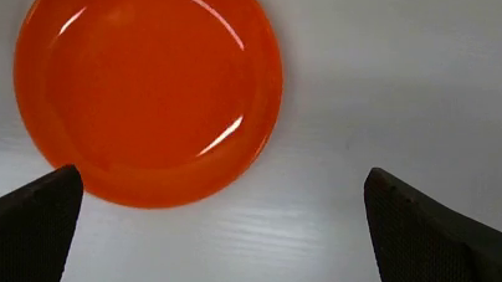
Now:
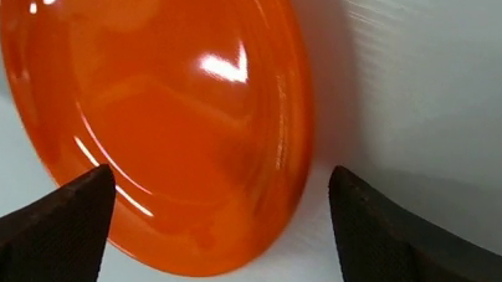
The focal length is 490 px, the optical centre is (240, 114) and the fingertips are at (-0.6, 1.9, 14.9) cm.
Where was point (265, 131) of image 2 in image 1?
[254, 89]
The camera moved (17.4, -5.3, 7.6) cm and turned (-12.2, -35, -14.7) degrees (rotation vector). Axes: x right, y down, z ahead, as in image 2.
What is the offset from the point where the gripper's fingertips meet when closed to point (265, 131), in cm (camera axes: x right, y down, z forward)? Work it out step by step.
Same point in image 1: (254, 89)
Lens distortion: small
Corrected for the turn = (254, 89) rotated by (12.2, 35, 14.7) degrees = (635, 12)
Shift in x = 635 − 265 = 370 px
Pixels from centre = 635 − 240 = 395 px
Depth = (focal length × move right − pixels from centre × move ahead) ÷ shift = (490 × 17.4 − 395 × 7.6) ÷ 370 = (8526 − 3002) ÷ 370 = 5524 ÷ 370 = 14.9 cm
Right of the camera = (x − centre x) × depth ÷ focal length = (265 − 240) × 14.9 ÷ 490 = 0.8 cm
Down from the camera = (y − centre y) × depth ÷ focal length = (131 − 114) × 14.9 ÷ 490 = 0.5 cm
Offset = (right, down, depth) − fingertips = (0.8, 0.5, 14.9) − (-0.6, 1.9, 14.9) = (1.4, -1.4, 0.0) cm
Between the fingers? maybe
